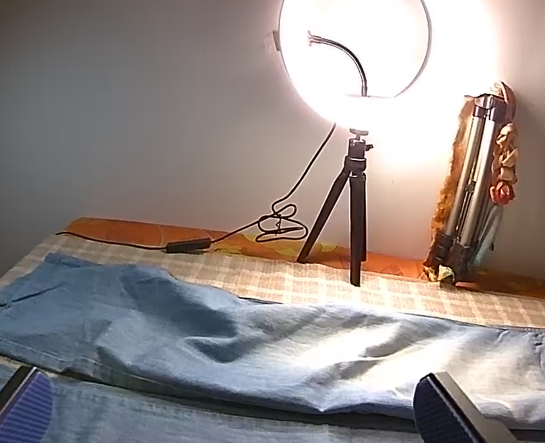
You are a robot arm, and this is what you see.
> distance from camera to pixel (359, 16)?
I'd estimate 0.591 meters.
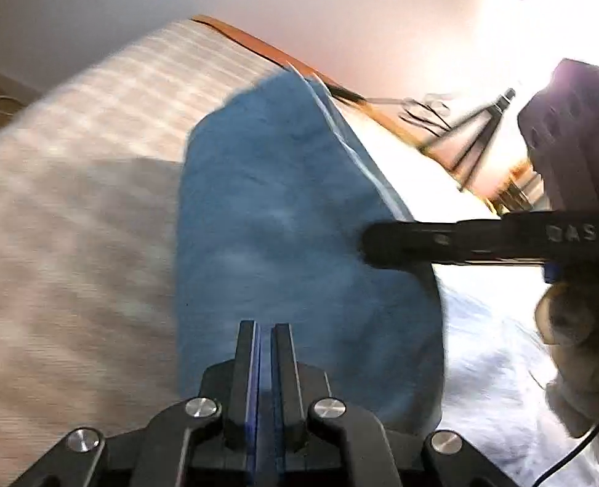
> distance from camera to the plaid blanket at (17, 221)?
I'd estimate 0.164 meters.
